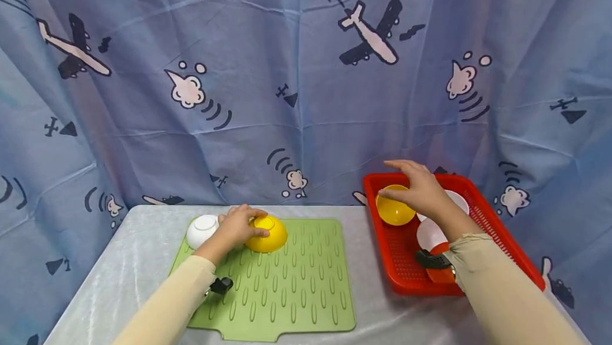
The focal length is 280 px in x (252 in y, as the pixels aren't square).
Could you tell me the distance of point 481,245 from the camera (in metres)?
0.428

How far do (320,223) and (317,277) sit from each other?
0.165m

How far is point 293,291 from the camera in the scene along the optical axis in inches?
23.00

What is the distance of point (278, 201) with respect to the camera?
0.799m

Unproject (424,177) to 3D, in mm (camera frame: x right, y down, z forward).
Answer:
(213, 11, 537)

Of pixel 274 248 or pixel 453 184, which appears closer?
pixel 274 248

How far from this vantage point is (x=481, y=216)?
2.252ft

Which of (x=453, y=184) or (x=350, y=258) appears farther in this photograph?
(x=453, y=184)

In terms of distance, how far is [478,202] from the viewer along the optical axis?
707 mm

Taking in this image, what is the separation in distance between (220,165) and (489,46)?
648 millimetres

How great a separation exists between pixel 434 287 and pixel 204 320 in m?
0.440

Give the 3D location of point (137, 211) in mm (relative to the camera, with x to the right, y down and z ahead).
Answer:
(-491, 124, 771)

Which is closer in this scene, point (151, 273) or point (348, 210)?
point (151, 273)

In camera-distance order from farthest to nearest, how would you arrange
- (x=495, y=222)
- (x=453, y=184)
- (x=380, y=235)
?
(x=453, y=184), (x=495, y=222), (x=380, y=235)

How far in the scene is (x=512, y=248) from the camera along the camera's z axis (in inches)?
23.28

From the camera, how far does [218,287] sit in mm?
500

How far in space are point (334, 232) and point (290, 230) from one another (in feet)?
0.365

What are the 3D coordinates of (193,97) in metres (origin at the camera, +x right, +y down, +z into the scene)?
(-0.252, -0.185, 0.617)

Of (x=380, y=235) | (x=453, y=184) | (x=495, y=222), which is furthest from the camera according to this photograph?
(x=453, y=184)

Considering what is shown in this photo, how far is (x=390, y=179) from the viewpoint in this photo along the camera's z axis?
748 millimetres

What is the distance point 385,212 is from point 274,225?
0.956ft

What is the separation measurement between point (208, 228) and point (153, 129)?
11.71 inches

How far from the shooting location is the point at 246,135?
696 mm
